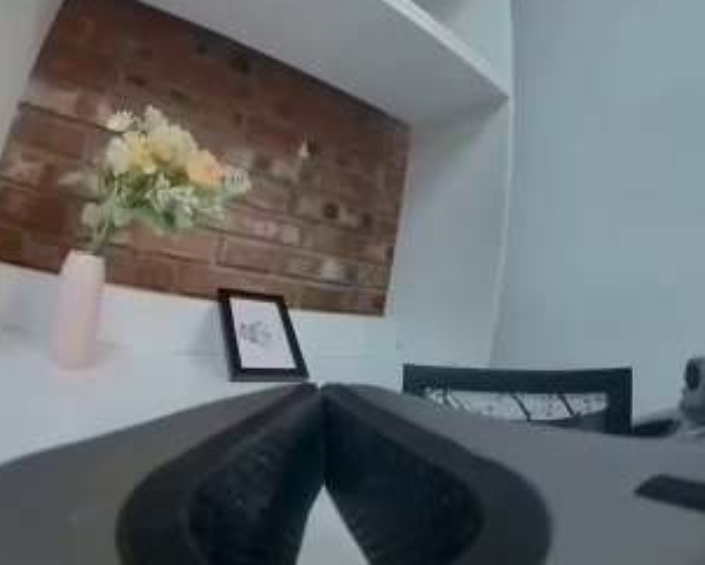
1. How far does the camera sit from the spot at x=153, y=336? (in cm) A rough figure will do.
46 cm or so.
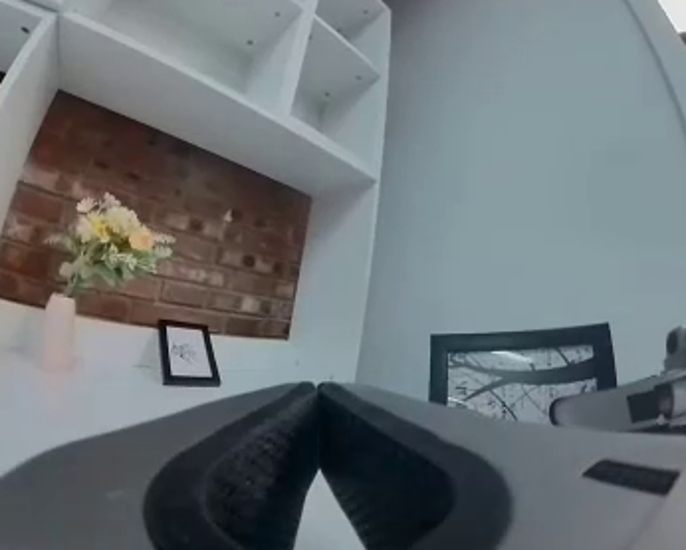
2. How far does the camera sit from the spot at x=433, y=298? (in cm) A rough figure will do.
89 cm or so.
